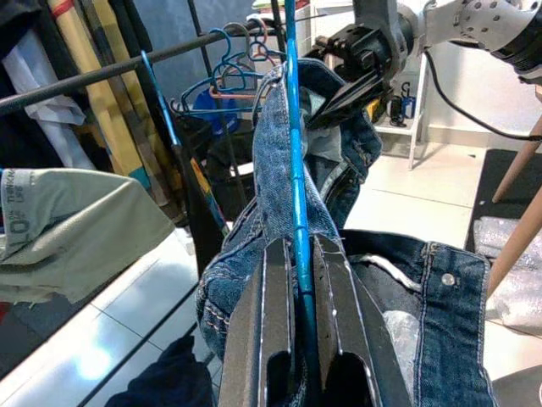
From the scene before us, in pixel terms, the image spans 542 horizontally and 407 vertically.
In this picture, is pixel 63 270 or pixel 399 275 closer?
pixel 399 275

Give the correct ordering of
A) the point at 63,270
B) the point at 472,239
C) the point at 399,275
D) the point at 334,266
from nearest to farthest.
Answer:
the point at 334,266 → the point at 399,275 → the point at 63,270 → the point at 472,239

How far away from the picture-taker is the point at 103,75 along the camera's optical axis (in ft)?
1.840

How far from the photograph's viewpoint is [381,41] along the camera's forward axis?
284mm

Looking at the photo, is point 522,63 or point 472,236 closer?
point 522,63

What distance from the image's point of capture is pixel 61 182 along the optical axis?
1.450 feet

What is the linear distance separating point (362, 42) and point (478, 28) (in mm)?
117

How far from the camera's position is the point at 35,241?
0.436 metres

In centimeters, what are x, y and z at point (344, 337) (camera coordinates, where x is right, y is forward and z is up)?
(1.4, 6.6, -2.6)

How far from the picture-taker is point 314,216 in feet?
0.442

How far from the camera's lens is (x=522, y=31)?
29.7 centimetres

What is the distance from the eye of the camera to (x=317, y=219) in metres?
0.135

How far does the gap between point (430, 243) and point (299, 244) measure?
0.151 m

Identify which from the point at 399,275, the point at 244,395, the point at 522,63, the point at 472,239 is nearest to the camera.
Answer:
the point at 244,395

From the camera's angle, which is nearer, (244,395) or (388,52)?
(244,395)

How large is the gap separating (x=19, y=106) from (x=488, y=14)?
22.04 inches

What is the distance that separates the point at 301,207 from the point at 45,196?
433 millimetres

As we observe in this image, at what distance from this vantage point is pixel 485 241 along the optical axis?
107.7 cm

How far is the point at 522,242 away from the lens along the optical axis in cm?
78.7

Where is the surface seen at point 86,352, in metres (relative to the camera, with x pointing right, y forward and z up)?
(-0.532, 0.978, -0.429)

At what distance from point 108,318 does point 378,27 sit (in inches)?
43.33

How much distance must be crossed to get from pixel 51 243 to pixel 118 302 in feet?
2.487

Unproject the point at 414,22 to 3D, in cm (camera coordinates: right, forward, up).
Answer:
(12.2, 29.4, 15.5)
